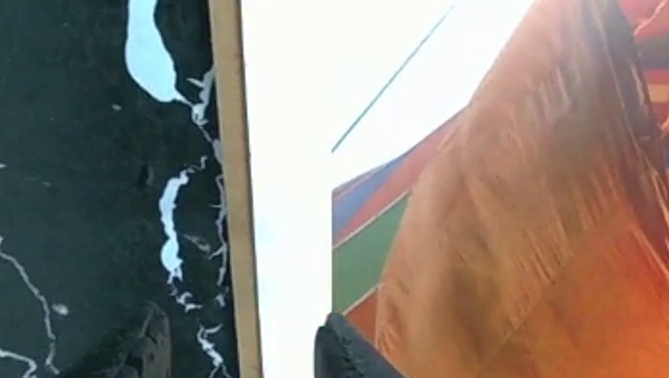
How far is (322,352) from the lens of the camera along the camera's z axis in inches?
5.04

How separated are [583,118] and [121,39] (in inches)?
3.63

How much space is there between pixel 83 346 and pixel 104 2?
82 mm

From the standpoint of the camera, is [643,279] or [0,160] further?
[643,279]

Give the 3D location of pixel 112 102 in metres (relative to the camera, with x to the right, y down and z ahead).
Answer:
(-0.043, -0.017, 0.158)

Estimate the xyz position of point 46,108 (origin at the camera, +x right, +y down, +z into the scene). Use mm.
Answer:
(-56, -16, 156)

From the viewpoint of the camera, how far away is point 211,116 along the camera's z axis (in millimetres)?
163

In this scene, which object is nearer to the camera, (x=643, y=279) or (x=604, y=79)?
(x=604, y=79)

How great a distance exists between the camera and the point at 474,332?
7.68 inches

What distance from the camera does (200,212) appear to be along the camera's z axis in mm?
173

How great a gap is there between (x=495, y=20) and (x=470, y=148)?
2.6 centimetres

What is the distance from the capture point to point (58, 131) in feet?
0.52

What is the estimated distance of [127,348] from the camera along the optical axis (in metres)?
0.12

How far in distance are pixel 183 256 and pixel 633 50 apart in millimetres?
100

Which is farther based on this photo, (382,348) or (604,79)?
(382,348)

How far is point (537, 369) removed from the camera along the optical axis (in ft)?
0.67

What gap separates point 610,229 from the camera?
0.612ft

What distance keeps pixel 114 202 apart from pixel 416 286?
69 millimetres

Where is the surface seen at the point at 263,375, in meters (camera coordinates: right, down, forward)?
(-0.017, 0.043, 0.191)

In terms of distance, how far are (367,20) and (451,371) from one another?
0.09m

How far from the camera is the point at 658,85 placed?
0.560ft
